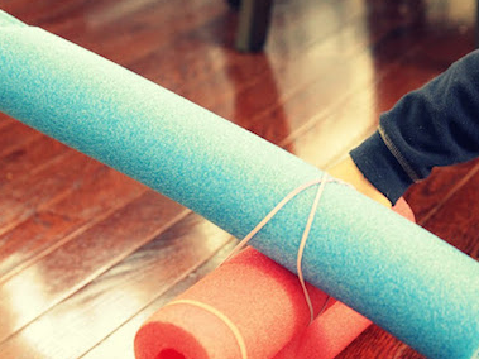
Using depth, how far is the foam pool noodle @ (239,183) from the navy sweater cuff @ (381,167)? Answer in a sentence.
The navy sweater cuff @ (381,167) lies at a distance from the foam pool noodle @ (239,183) of about 12.7cm.
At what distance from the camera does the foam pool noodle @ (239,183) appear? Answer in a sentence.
The camera is separated from the foam pool noodle @ (239,183) by 98.4cm.
